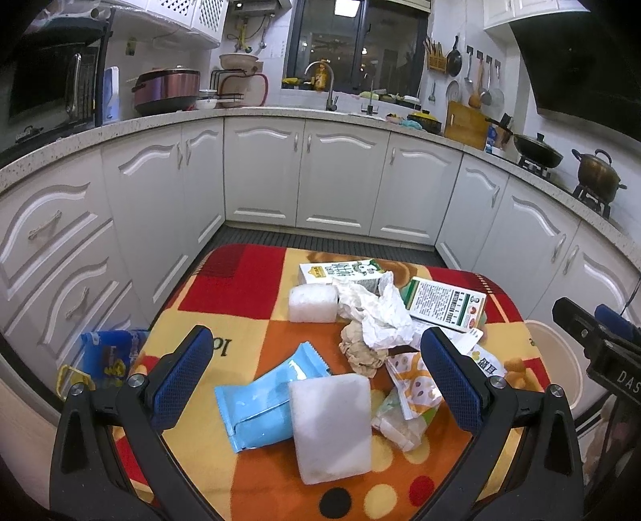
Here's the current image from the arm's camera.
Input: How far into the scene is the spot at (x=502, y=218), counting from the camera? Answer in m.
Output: approximately 0.852 m
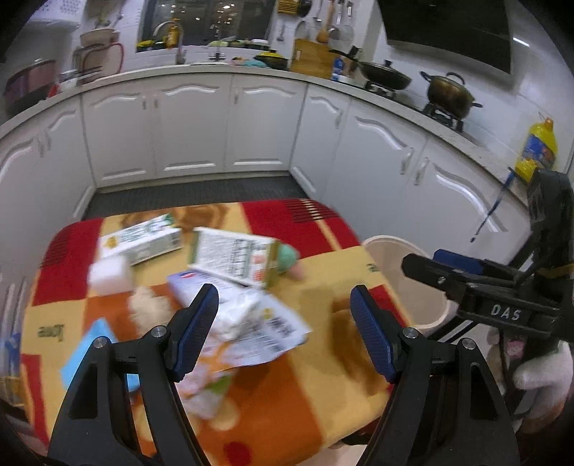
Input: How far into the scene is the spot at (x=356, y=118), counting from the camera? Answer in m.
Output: approximately 0.847 m
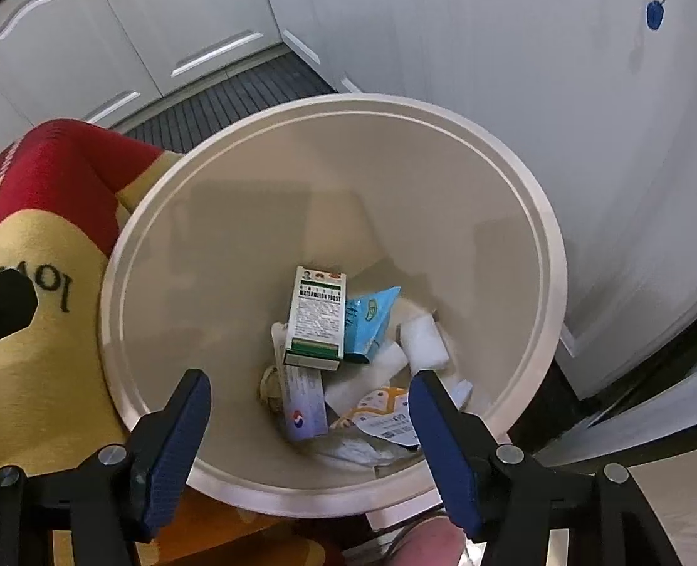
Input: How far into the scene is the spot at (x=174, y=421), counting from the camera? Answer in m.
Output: approximately 0.084 m
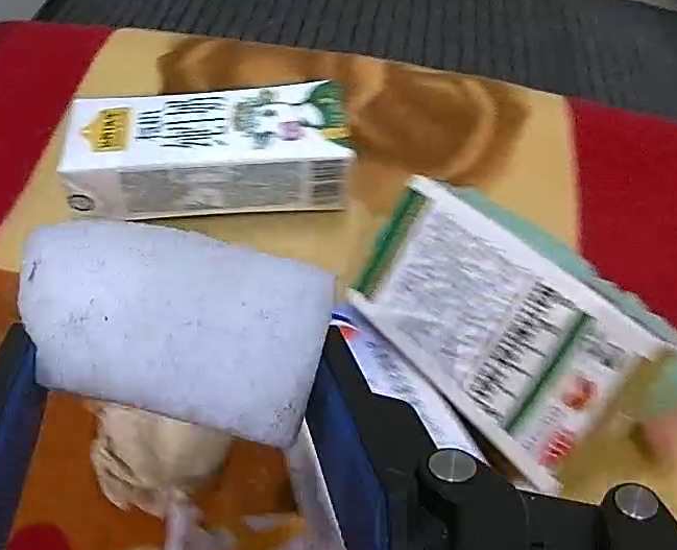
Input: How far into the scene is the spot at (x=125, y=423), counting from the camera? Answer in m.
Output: approximately 0.189 m
